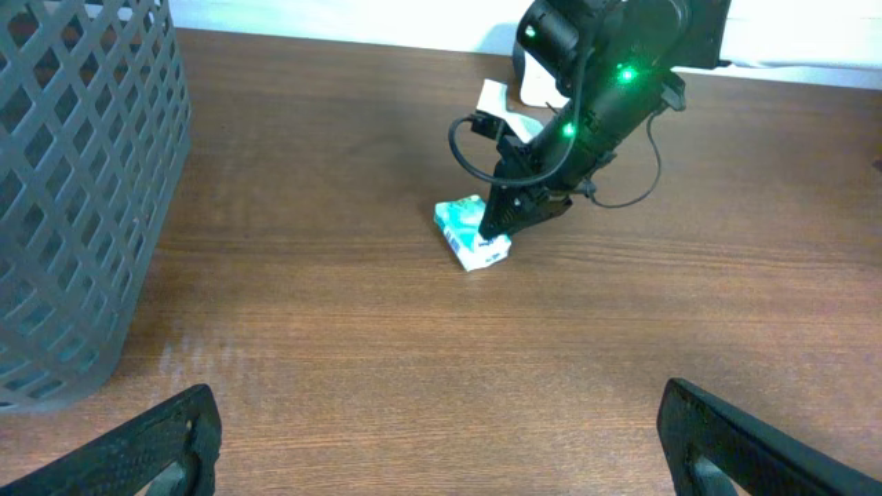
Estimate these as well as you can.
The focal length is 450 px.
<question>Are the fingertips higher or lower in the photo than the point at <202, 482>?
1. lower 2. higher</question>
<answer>2</answer>
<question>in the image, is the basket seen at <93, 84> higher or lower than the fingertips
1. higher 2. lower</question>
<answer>1</answer>
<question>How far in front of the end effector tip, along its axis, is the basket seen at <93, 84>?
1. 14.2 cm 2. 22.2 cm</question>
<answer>2</answer>
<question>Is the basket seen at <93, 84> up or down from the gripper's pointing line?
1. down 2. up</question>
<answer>2</answer>
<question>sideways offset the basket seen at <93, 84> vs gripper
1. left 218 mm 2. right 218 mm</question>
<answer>1</answer>
